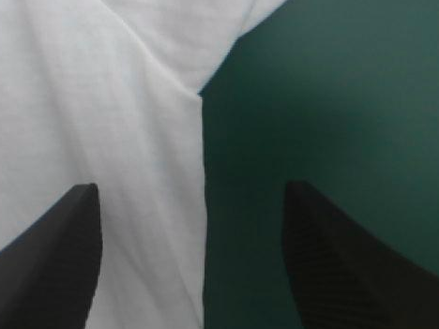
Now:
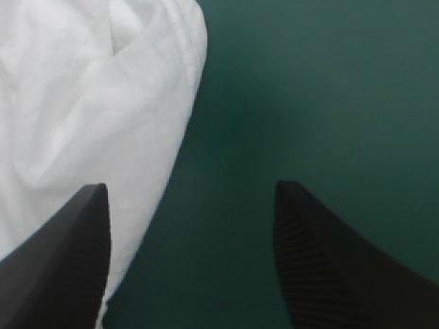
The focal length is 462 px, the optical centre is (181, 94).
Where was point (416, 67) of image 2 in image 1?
out of view
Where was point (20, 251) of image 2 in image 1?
on the gripper
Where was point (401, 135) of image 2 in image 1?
out of view
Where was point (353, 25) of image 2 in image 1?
out of view
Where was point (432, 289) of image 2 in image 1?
on the gripper
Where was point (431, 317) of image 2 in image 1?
on the gripper
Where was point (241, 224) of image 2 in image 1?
out of view
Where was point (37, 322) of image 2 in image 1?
on the gripper
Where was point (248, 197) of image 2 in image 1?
out of view
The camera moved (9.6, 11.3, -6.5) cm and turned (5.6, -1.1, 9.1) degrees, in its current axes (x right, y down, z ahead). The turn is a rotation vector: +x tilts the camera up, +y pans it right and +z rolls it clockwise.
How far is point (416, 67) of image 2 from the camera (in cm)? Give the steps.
Same point in image 1: out of view, so can't triangulate
Depth ~ 20.9 cm
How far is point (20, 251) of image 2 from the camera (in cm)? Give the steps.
Same point in image 1: it moves with the camera, so can't triangulate
Depth ~ 8.7 cm
